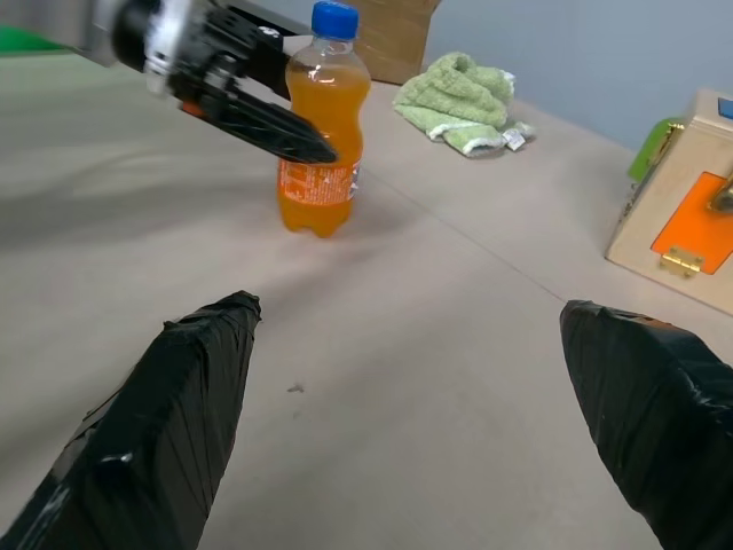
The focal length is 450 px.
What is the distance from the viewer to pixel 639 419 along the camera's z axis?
0.072 meters

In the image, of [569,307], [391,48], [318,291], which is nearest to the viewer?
[569,307]

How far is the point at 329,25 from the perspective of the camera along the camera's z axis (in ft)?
0.863

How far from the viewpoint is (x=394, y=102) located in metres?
0.563

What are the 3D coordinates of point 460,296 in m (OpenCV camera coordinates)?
(0.068, 0.013, 0.313)

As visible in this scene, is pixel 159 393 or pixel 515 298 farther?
pixel 515 298

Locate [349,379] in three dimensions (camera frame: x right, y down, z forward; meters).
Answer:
(-0.007, 0.055, 0.243)

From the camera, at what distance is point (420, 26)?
0.590m

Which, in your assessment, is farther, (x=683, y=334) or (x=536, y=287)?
(x=536, y=287)

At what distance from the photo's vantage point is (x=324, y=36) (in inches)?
10.46

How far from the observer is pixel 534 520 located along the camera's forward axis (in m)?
0.199

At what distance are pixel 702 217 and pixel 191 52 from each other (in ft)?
1.197

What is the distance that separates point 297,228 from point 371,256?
2.33 inches

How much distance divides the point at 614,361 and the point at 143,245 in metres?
0.297

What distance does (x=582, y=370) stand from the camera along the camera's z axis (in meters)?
0.092

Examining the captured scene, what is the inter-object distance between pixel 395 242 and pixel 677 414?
0.955 feet

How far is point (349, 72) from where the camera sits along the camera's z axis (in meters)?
0.279

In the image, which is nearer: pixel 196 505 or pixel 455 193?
pixel 196 505

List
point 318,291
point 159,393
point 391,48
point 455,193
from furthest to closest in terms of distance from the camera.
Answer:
point 391,48 → point 455,193 → point 318,291 → point 159,393

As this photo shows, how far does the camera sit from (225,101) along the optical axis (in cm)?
25.0

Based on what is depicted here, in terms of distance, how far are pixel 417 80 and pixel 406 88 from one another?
0.79 inches

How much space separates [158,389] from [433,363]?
21.4cm

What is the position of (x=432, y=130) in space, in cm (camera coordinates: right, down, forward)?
(7.8, -16.6, 50.4)
